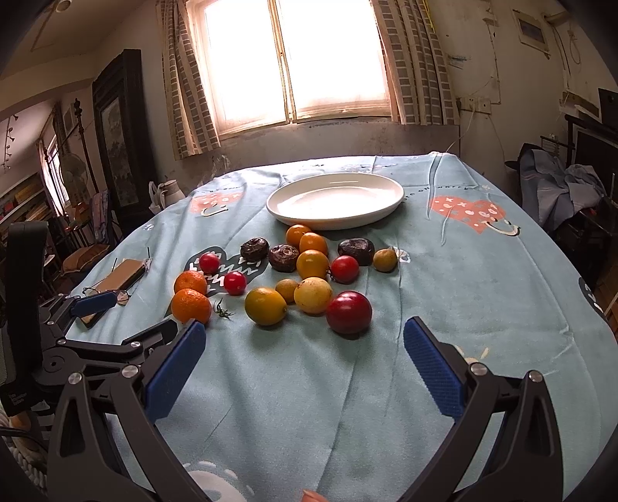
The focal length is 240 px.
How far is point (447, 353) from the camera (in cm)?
7.4
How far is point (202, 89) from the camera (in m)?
1.04
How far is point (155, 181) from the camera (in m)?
1.46
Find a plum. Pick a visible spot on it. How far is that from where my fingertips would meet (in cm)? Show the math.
Where the fingertips would meet: pixel (308, 317), depth ~ 12.9 cm
Plum: pixel (349, 312), depth ~ 19.1 cm
Ahead = object depth - fingertip depth = 19.1 - 12.9 = 6.2 cm
Right of the fingertips ~ 3.5 cm
Down from the fingertips ~ 1.3 cm
Total distance = sqrt(ahead**2 + right**2 + down**2) = sqrt(6.2**2 + 3.5**2 + 1.3**2) = 7.2 cm
